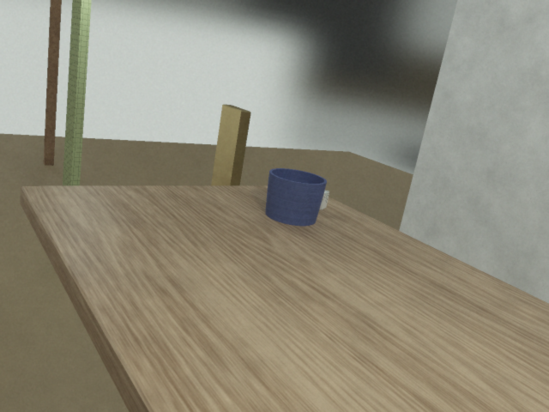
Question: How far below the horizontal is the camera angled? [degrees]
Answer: 16 deg.

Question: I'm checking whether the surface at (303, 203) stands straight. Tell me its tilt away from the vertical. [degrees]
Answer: 4 deg.

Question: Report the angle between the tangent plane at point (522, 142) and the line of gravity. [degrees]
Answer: 0 deg.

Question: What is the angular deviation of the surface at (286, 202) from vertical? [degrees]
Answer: 4 deg.

